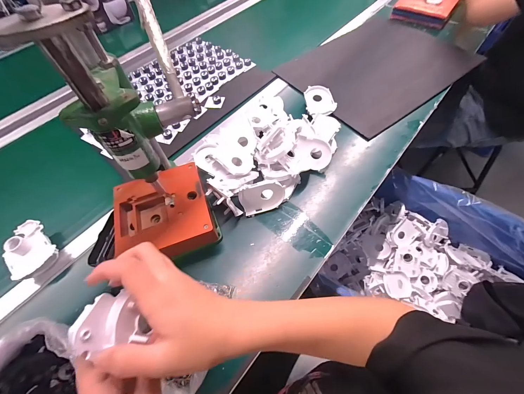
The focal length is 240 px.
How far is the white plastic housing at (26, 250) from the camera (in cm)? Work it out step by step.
Edges: (10, 279), (58, 249)
Actual span ≈ 10.0 cm
Apparent span = √((58 − 10)² + (279 − 249)²) = 57 px
Distance from the camera = focal length × actual span / apparent span = 240 × 10.0 / 57 = 42.1 cm
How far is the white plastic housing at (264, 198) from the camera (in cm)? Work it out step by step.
Edges: (240, 203), (285, 189)
Actual span ≈ 8.8 cm
Apparent span = √((285 − 240)² + (203 − 189)²) = 47 px
Distance from the camera = focal length × actual span / apparent span = 240 × 8.8 / 47 = 44.9 cm
